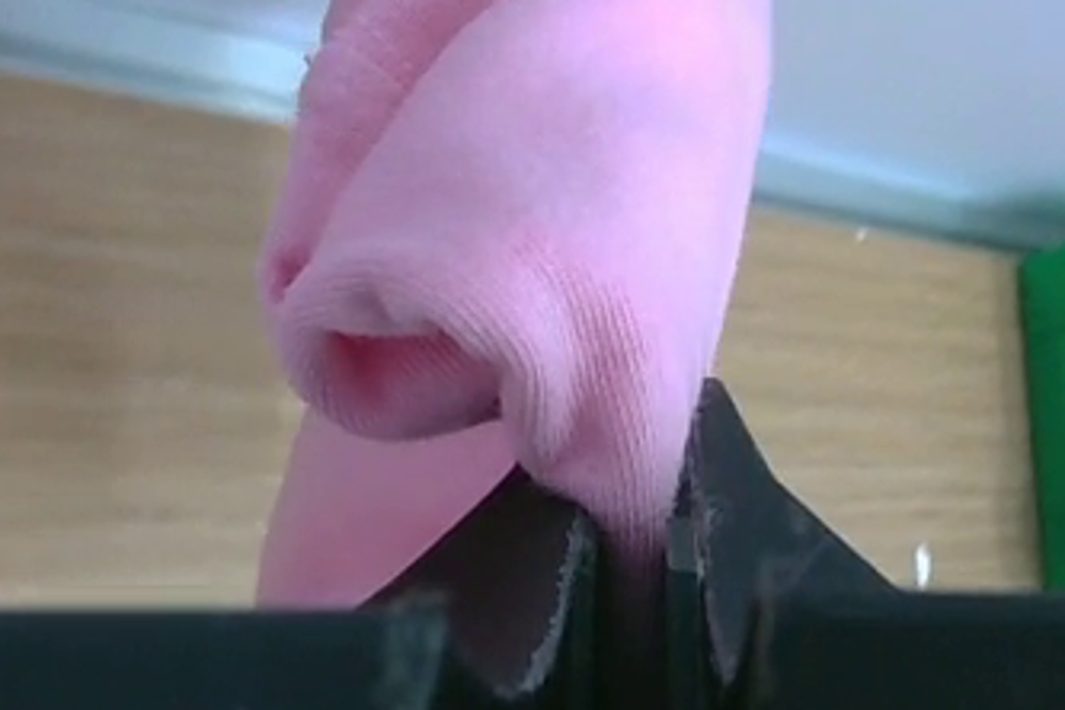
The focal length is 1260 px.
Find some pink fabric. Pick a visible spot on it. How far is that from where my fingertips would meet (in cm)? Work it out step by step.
Where the fingertips would meet: pixel (646, 388), depth ≈ 14.9 cm
Pink fabric: pixel (503, 241), depth ≈ 11.6 cm
Forward = object depth − fingertip depth = 11.6 − 14.9 = -3.3 cm
Right of the fingertips ≈ -1.2 cm
Down from the fingertips ≈ -1.8 cm
Total distance = √(forward² + right² + down²) = √((-3.3)² + (-1.2)² + (-1.8)²) = 3.9 cm
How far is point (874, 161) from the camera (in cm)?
70.9
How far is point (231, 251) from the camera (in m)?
0.470
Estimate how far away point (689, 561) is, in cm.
8.7
